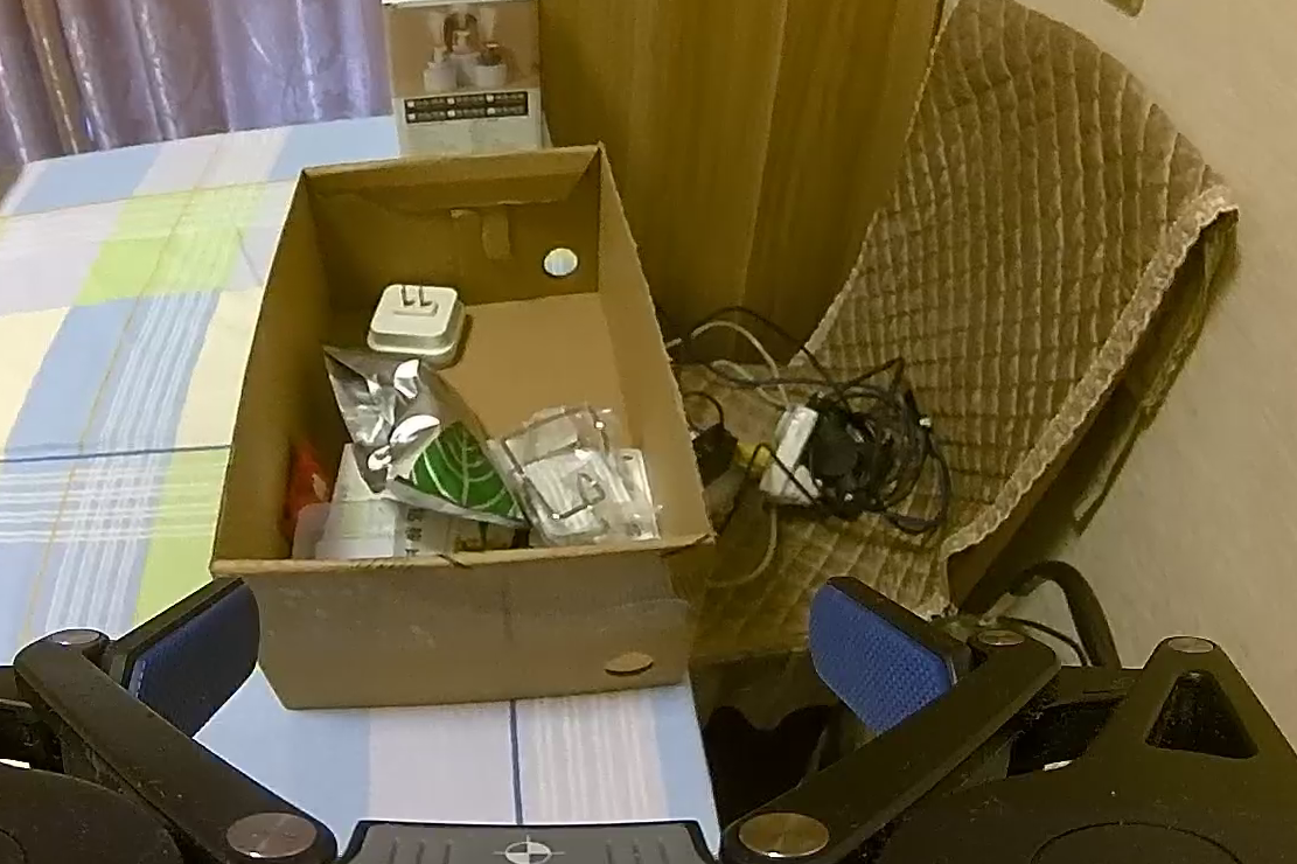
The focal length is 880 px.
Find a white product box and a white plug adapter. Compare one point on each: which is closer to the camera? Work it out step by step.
White product box: pixel (466, 58), depth ~ 72.4 cm
White plug adapter: pixel (416, 321), depth ~ 61.9 cm
Comparison: 61.9 < 72.4
Closer to the camera: white plug adapter
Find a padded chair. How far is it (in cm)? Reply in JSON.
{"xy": [1032, 292], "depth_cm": 69.8}
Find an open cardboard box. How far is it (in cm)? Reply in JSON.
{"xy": [460, 636], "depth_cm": 38.6}
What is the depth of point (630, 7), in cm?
86.4
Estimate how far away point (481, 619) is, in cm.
37.7
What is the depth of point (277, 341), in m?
0.497
